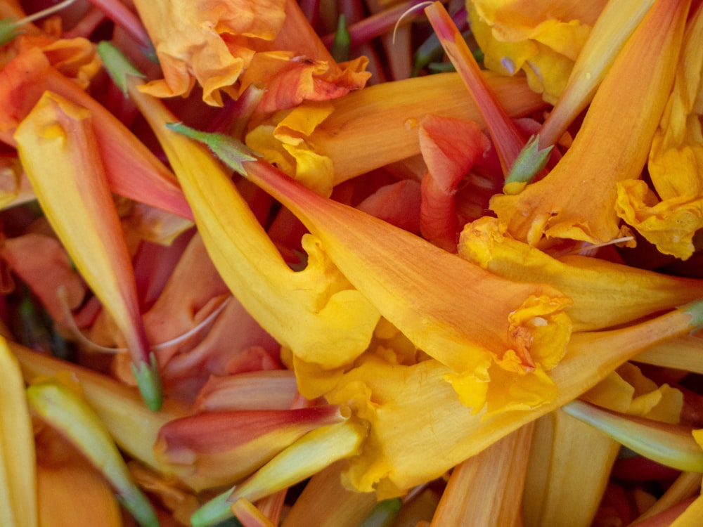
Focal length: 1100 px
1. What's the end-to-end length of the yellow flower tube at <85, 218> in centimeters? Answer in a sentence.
I'd say 4.6 cm.
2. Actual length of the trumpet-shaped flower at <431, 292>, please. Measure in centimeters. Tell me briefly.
Best guess, 5.8 cm.
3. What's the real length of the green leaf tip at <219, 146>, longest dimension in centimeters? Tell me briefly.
Somewhere around 1.3 cm.
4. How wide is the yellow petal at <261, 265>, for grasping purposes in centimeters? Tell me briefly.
Approximately 1.3 cm.
